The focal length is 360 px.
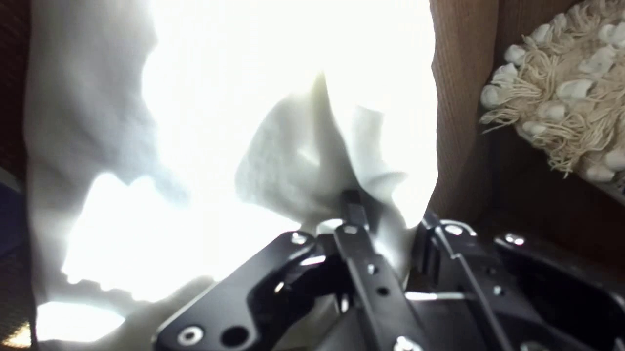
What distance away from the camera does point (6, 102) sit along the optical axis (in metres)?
0.138

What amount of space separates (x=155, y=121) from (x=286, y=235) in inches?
2.90

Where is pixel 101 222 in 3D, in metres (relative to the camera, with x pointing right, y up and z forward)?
(-0.090, -0.019, 0.152)

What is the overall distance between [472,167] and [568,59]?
0.361 ft

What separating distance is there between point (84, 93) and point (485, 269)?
5.79 inches

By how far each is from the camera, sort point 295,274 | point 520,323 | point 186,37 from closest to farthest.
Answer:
point 520,323 < point 295,274 < point 186,37

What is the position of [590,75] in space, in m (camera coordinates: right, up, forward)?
(0.198, 0.073, 0.257)

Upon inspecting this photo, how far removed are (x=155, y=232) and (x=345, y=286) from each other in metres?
0.100

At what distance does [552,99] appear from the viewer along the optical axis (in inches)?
10.79

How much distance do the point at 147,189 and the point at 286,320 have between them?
3.38 inches

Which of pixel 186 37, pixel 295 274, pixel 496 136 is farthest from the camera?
pixel 496 136

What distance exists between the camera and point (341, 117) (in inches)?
6.04

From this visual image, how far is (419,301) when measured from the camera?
0.303 feet

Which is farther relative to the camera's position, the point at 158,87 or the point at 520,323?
the point at 158,87

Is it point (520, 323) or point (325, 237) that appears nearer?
point (520, 323)

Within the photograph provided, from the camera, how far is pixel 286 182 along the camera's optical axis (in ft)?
0.560

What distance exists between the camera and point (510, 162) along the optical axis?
33.5 centimetres

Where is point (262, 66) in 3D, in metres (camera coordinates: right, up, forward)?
(-0.022, 0.048, 0.155)

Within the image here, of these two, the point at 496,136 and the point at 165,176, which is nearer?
the point at 165,176

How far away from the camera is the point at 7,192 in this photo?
0.154 meters

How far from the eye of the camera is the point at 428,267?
136 mm

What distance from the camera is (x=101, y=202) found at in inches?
5.88

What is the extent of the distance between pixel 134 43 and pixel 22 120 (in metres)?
0.059
